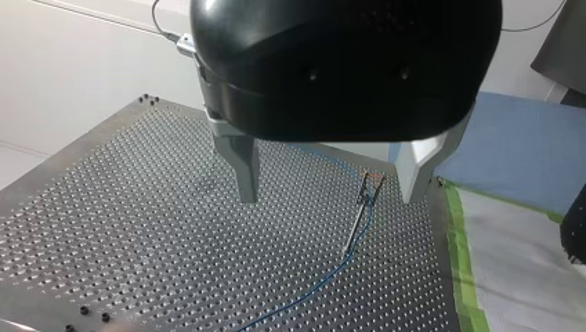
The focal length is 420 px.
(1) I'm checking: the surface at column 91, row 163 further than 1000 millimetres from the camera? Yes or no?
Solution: No
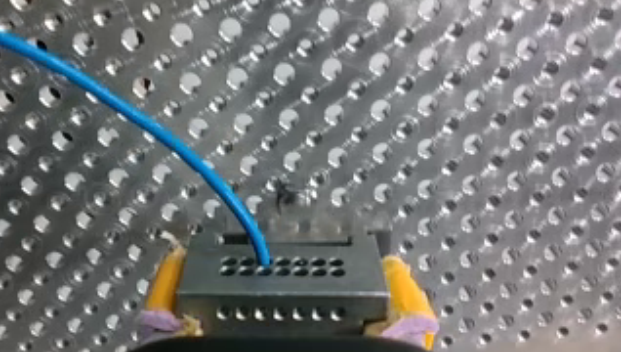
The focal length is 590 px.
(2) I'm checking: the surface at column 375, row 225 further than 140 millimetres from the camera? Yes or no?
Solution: Yes
